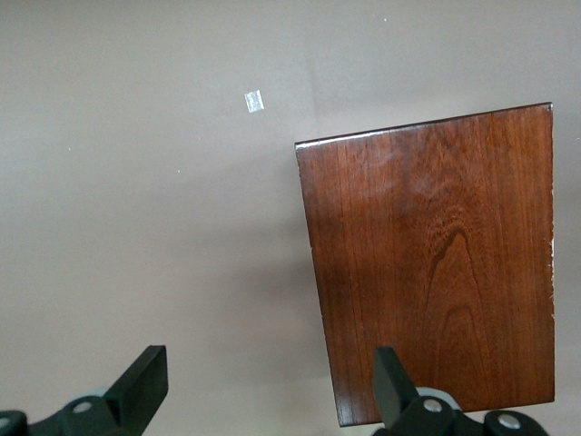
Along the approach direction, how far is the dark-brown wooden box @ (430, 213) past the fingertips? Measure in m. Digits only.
0.207

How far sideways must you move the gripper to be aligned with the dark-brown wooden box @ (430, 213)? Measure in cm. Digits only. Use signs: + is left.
-15.3

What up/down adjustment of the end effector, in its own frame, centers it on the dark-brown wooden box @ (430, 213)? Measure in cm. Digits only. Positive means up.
5.3

